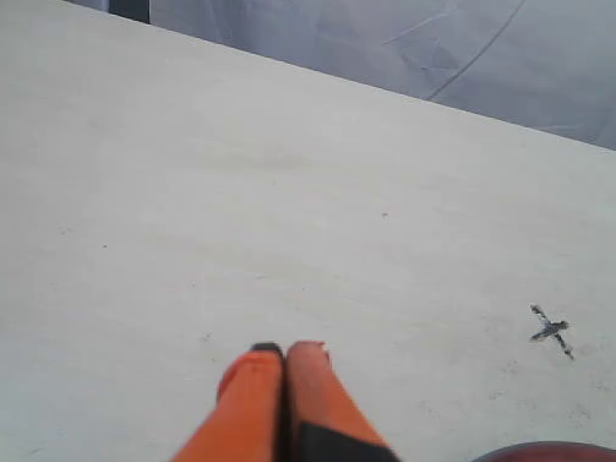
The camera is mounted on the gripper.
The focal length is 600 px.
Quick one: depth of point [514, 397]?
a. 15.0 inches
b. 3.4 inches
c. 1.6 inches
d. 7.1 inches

a

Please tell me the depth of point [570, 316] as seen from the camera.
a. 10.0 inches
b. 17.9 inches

b

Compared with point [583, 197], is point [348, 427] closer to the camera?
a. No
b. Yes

b

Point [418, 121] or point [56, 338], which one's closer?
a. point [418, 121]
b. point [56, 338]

b

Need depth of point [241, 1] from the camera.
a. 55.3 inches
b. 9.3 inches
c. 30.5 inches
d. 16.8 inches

c

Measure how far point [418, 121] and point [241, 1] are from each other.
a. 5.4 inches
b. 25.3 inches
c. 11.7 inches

c

